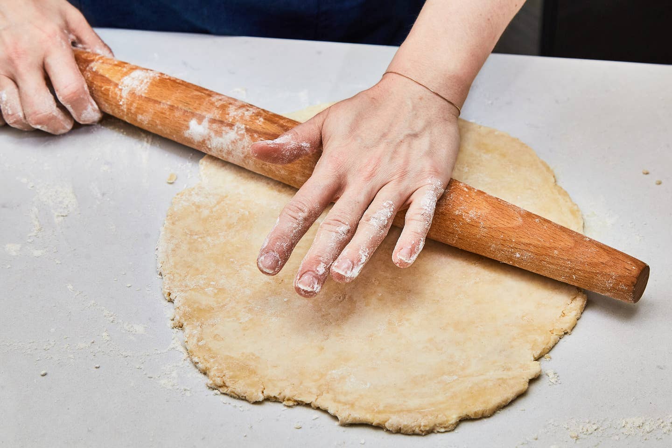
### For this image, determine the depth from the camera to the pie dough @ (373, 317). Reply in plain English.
About 57.0 cm from the camera.

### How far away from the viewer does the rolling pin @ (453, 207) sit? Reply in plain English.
Around 58.8 cm.

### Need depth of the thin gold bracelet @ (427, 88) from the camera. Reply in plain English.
It's about 63.8 cm away.

